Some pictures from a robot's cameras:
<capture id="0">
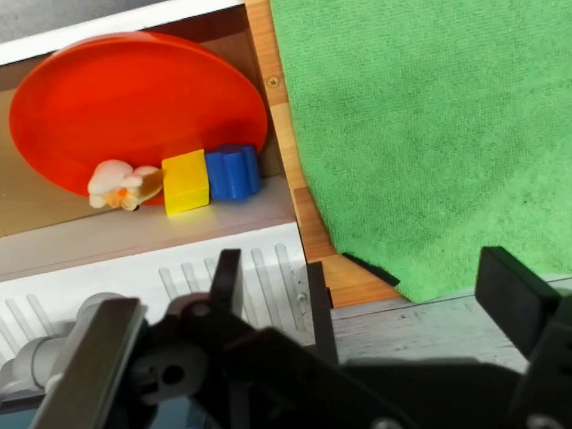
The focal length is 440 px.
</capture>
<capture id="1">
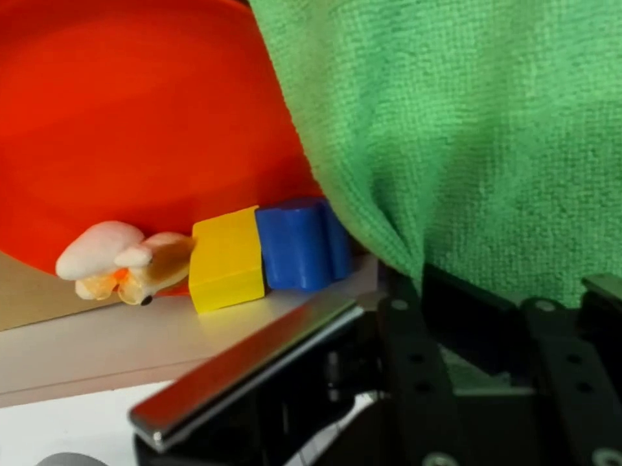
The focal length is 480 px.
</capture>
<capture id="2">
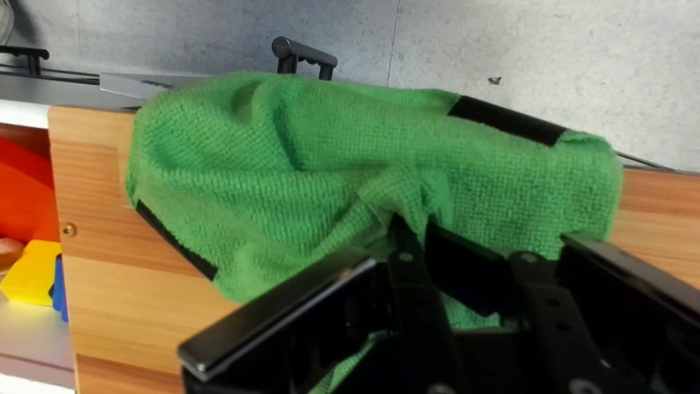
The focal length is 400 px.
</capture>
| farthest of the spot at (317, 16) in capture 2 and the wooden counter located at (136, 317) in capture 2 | The spot at (317, 16) in capture 2. |
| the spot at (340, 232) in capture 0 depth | 34.2 cm. |
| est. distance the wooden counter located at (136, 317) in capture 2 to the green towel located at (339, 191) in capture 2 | 13.8 cm. |
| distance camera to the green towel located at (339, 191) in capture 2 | 14.8 cm. |
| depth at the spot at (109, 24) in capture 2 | 72.9 cm. |
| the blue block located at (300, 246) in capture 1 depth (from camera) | 22.8 cm. |
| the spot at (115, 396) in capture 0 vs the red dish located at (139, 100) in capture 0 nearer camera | The spot at (115, 396) in capture 0. |
